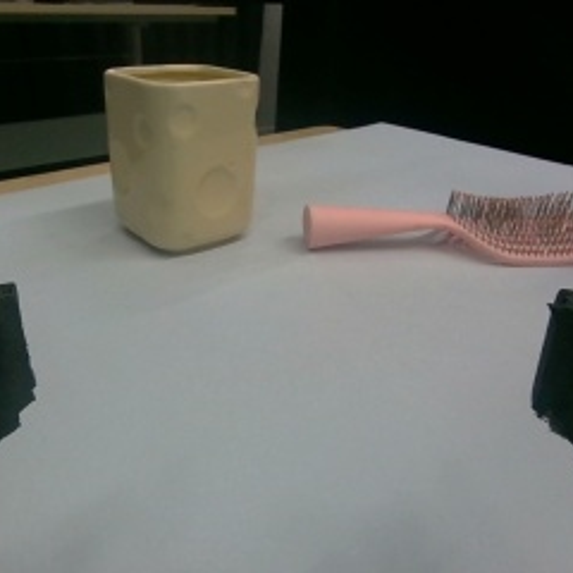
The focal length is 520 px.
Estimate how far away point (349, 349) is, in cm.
26.1
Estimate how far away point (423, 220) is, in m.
0.361
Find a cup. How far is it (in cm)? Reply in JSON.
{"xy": [185, 153], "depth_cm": 31.2}
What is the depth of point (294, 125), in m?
1.652
